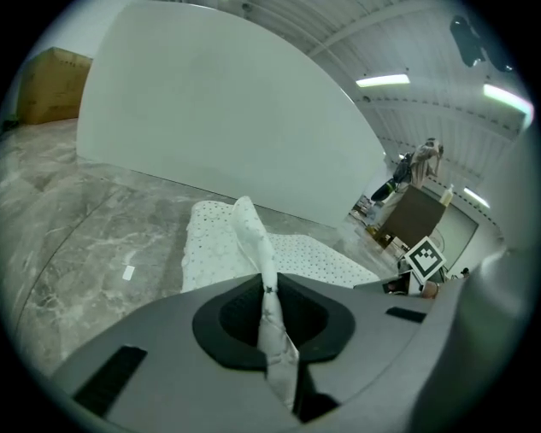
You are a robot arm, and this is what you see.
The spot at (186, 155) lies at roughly 31.6 cm from the camera.
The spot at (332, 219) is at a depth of 70.9 cm.
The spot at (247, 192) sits 45.1 cm from the camera.
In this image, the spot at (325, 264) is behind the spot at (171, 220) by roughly 4.9 cm.
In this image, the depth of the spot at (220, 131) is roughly 31.0 cm.
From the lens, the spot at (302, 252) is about 28.9 cm away.
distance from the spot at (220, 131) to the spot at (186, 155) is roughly 12.1 cm
